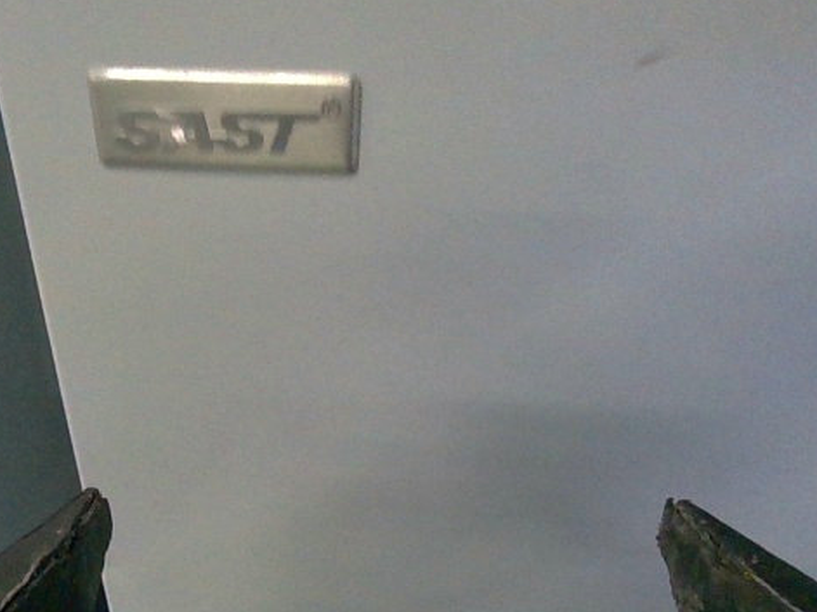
Query: What is the forward (approach-axis) distance from the jaw tips to the badge at column 224, row 118, in centimetres?
Result: 10.1 centimetres in the pointing direction.
Query: What is the two-direction offset between the gripper axis and the badge at column 224, row 118, in centimetres?
Result: Shift it 3.3 centimetres left and 3.9 centimetres up.
